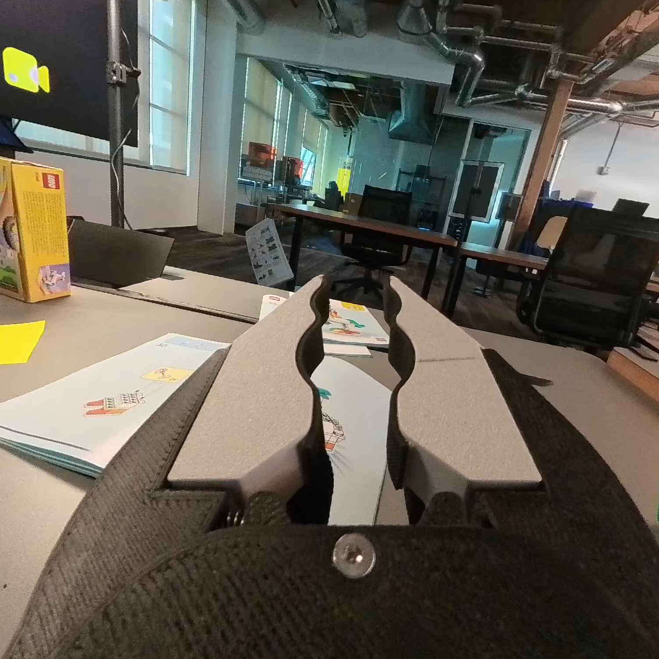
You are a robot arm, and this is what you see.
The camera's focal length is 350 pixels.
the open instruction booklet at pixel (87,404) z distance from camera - 0.25 m
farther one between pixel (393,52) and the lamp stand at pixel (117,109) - Pixel (393,52)
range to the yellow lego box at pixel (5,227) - 0.38 m
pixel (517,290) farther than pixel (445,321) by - 4.52 m
